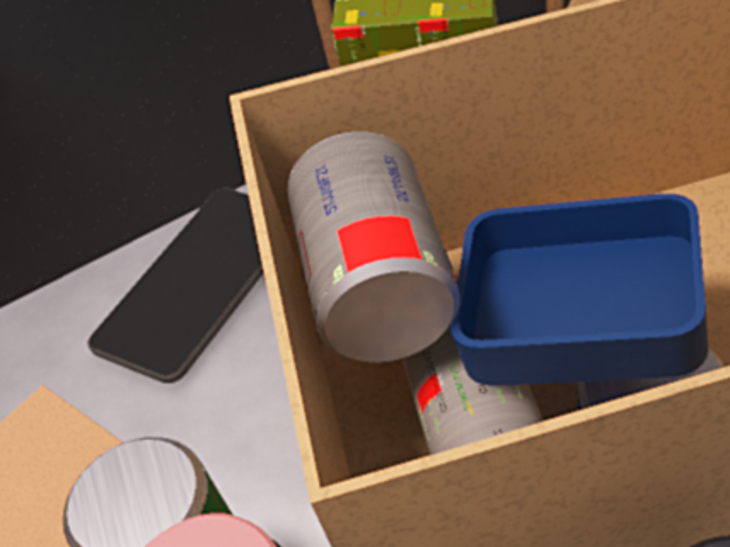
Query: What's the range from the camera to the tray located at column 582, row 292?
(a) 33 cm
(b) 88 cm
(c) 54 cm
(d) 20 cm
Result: (c)
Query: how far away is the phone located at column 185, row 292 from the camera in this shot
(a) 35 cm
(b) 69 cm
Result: (b)
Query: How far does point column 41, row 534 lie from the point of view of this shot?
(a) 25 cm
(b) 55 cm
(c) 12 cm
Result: (b)
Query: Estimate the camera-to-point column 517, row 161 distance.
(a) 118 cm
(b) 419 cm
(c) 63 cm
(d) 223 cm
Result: (c)
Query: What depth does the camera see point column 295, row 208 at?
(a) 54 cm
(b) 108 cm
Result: (a)
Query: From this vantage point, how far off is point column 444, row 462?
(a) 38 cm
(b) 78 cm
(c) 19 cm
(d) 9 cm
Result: (a)
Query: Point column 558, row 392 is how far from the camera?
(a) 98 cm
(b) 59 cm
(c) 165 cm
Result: (b)
